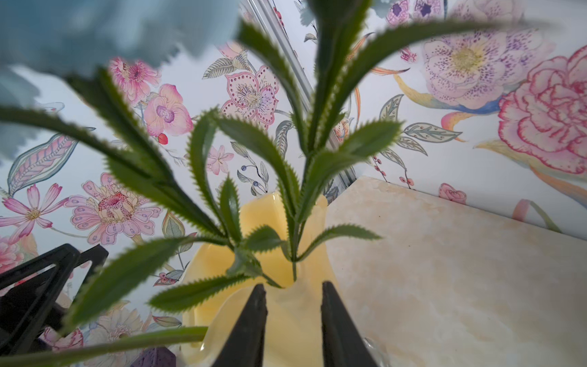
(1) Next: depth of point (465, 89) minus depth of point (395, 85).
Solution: -3.0 inches
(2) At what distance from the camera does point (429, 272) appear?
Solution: 12.9 inches
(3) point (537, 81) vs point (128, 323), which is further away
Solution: point (128, 323)
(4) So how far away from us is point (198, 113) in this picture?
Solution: 19.0 inches
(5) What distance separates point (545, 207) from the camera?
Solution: 11.0 inches
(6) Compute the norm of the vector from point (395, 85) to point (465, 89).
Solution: 3.8 inches
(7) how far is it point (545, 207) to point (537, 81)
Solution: 6.1 inches
